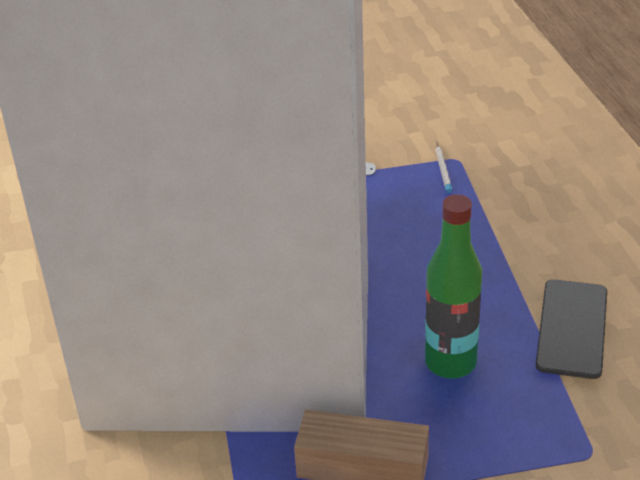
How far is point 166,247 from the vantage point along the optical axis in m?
1.17

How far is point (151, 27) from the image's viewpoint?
1009mm

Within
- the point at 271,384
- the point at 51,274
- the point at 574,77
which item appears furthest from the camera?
the point at 574,77

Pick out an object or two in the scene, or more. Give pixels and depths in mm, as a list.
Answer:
- block (359,448): 1245 mm
- pencil (443,169): 1668 mm

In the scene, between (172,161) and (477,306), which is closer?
(172,161)

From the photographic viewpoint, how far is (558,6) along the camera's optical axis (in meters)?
3.45

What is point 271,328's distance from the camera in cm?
122.9

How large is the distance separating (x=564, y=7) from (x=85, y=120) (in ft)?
8.53

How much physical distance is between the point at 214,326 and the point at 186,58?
316 mm

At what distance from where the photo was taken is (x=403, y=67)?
1890 mm

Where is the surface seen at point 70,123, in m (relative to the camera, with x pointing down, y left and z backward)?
(-0.103, 0.221, -1.075)

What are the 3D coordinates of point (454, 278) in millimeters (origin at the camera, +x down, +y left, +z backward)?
(41, -143, -1288)

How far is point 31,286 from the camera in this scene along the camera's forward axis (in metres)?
1.53

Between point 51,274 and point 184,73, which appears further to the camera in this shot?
point 51,274

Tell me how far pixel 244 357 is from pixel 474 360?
0.927ft

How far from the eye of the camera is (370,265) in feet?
5.04

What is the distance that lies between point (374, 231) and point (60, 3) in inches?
26.71

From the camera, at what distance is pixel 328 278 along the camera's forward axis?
1.18m
